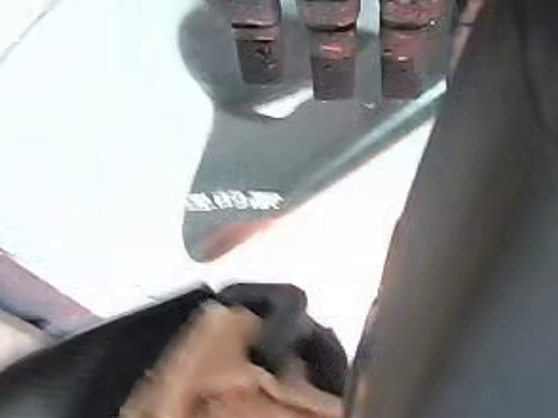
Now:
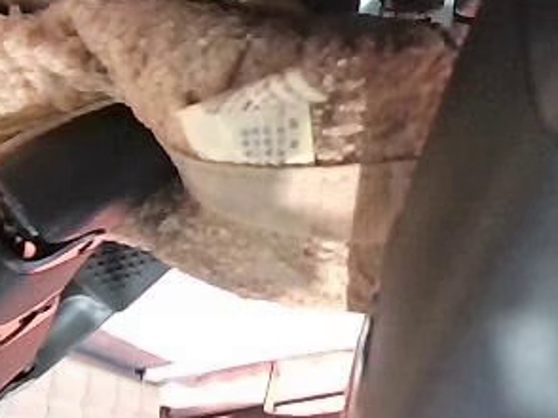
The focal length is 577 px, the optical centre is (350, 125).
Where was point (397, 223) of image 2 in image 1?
on the gripper
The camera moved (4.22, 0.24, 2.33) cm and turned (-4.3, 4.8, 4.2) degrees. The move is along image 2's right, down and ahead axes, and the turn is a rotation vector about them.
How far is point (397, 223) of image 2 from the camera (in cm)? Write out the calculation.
In image 1: it moves with the camera, so can't triangulate
Depth by eye: about 8.5 cm
